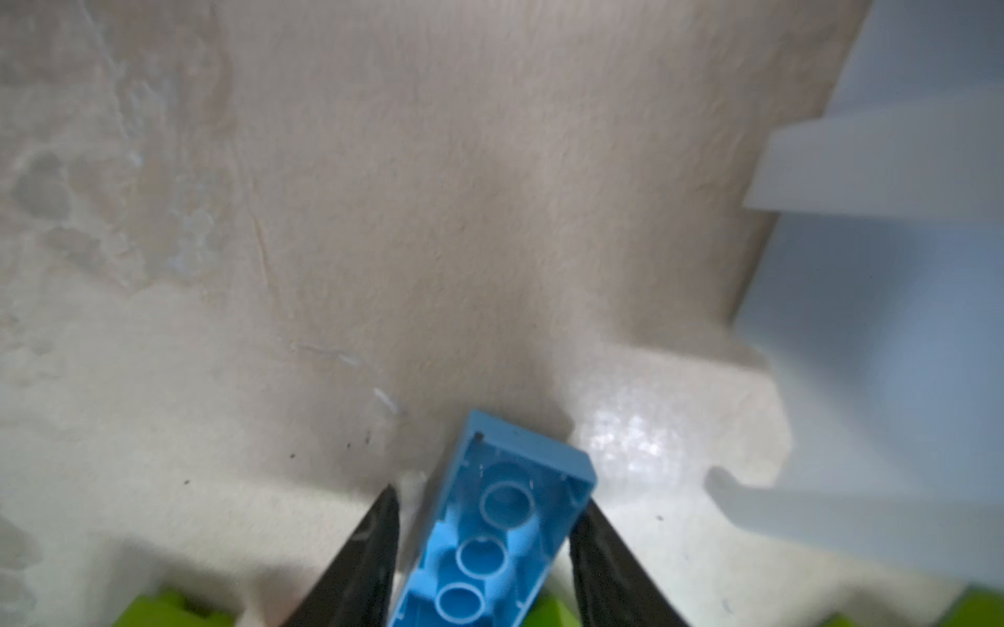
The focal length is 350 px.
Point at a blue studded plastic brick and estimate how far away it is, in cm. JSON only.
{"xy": [517, 484], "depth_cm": 7.5}
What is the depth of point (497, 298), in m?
0.08
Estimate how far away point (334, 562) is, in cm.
6.9
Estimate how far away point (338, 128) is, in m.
0.07
